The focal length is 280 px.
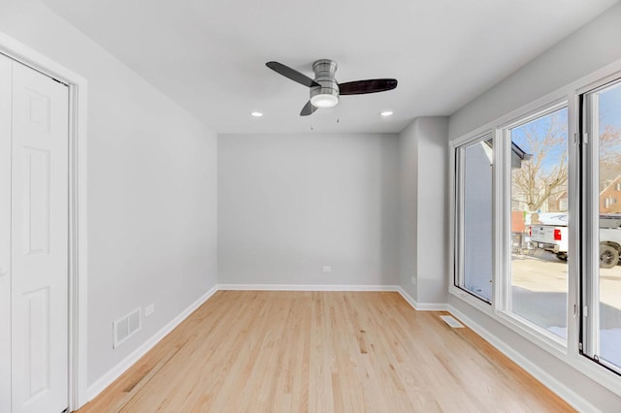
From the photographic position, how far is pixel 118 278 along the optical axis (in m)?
2.35

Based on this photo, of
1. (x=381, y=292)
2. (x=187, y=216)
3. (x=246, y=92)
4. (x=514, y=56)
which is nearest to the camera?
(x=514, y=56)

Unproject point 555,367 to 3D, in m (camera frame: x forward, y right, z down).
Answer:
(2.12, 1.84, 1.21)

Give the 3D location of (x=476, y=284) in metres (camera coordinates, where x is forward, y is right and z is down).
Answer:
(3.33, 1.96, 0.92)

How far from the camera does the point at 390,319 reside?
3521 millimetres

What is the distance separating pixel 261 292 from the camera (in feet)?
15.2

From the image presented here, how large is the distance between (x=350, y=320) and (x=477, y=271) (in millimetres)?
1606

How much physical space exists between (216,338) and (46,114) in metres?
2.42

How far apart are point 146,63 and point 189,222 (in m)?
1.98

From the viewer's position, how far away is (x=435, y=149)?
384cm

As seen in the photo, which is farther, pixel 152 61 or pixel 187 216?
pixel 187 216

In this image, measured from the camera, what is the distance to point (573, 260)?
1983 mm

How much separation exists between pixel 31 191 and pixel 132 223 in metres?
0.89

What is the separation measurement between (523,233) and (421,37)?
197 centimetres

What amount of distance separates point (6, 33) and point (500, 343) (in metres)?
4.30

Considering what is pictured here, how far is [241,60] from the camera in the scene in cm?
234

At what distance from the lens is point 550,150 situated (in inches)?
91.8

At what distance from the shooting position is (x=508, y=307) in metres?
2.77

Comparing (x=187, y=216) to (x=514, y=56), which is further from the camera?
(x=187, y=216)

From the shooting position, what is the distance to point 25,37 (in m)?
1.60

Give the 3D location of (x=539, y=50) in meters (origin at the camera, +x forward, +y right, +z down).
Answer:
(2.18, 1.77, -1.20)

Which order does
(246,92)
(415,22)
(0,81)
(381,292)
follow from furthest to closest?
(381,292)
(246,92)
(415,22)
(0,81)

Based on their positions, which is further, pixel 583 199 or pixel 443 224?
pixel 443 224
